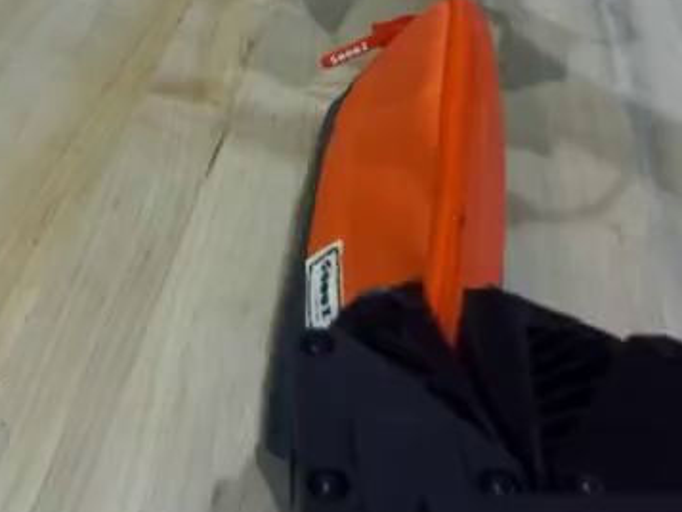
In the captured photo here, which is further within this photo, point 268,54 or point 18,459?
point 268,54

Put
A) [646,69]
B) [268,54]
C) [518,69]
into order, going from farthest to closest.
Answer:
[646,69] → [518,69] → [268,54]

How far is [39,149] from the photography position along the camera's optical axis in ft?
1.033

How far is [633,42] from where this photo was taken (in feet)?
1.626

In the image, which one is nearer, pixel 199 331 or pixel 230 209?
pixel 199 331

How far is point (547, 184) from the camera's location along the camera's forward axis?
38.3 centimetres

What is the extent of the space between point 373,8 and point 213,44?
118 mm

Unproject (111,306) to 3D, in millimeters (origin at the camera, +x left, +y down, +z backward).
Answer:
(93, 20, -274)

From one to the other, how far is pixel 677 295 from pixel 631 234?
39 millimetres

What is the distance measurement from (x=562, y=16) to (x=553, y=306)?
0.261 metres

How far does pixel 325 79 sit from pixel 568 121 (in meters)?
0.146

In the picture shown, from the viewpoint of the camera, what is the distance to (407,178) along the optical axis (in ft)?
0.744

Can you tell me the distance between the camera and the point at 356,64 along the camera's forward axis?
0.408 meters

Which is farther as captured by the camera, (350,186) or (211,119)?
(211,119)

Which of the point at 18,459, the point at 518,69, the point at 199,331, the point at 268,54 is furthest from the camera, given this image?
the point at 518,69

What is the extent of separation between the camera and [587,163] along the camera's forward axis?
403 mm

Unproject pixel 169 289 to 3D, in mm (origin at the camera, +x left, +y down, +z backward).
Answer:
(72, 14, -285)

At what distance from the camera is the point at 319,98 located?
1.258 ft

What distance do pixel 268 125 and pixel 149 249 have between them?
10.3 cm

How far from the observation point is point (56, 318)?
265mm

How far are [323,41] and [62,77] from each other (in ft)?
0.508

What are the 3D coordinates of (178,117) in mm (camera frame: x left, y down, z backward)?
(83, -71, -349)

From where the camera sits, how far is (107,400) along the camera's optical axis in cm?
25.0
